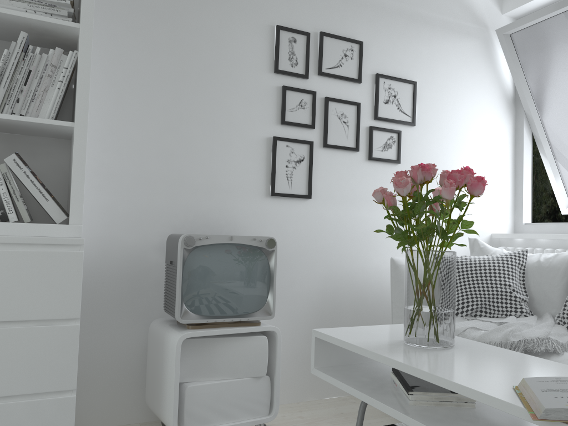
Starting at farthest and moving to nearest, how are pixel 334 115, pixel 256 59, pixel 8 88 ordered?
pixel 334 115
pixel 256 59
pixel 8 88

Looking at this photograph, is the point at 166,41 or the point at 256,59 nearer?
the point at 166,41

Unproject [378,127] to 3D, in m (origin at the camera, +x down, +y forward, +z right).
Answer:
(-0.49, 2.80, 0.53)

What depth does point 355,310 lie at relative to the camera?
107 inches

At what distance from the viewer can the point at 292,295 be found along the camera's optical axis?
255cm

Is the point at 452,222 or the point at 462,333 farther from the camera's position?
the point at 462,333

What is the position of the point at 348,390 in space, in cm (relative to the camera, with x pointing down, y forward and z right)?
(57, 159, 21)

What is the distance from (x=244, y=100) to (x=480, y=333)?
1.54 metres

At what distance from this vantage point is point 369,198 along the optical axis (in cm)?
278

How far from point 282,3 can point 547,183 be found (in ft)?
21.8

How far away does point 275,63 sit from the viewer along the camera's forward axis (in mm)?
2531

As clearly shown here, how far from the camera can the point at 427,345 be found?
1.54 m

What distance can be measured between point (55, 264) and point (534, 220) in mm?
7853

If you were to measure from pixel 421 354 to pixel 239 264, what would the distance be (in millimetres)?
840

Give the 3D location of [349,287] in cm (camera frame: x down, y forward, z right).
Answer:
(41, 270, 36)

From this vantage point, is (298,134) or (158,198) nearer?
(158,198)

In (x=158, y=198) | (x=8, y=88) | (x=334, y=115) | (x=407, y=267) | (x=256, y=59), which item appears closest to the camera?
(x=407, y=267)

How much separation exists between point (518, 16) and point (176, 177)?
2591mm

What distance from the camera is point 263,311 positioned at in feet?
6.77

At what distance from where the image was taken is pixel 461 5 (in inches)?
123

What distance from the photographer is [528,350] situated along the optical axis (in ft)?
6.26

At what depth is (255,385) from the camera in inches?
80.0

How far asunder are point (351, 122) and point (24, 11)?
1632 millimetres
